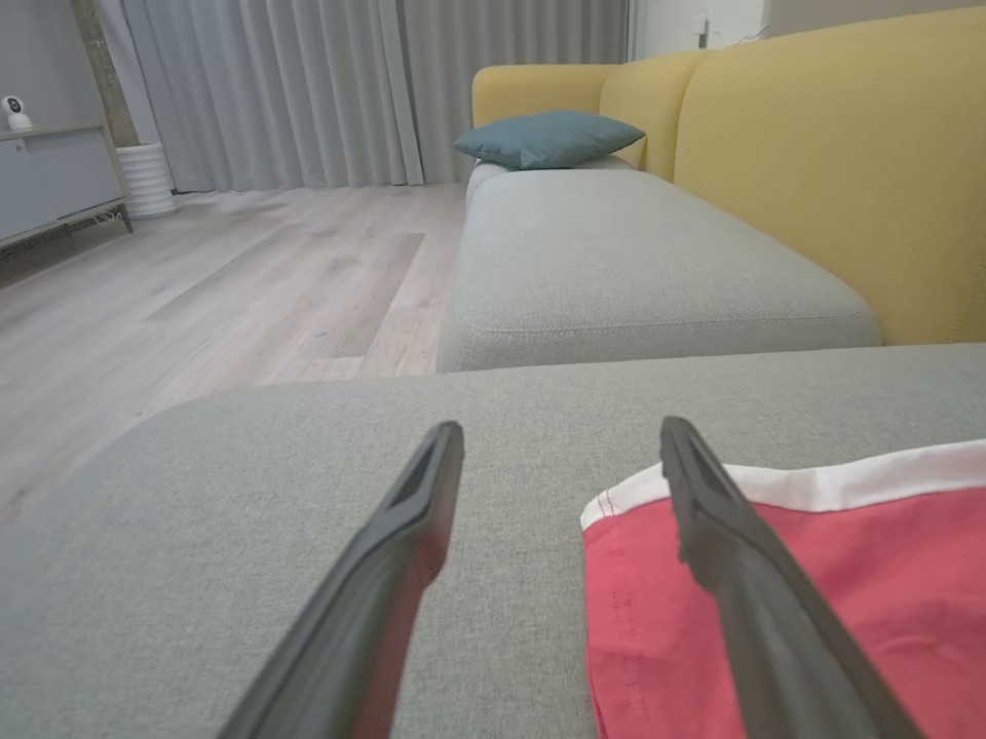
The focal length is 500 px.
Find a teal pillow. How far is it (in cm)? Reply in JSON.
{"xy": [556, 140], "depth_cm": 153.6}
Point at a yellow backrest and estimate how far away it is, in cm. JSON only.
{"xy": [966, 150], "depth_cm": 53.7}
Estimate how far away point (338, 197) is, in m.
3.06
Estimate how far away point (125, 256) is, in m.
2.04
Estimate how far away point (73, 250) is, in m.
2.12
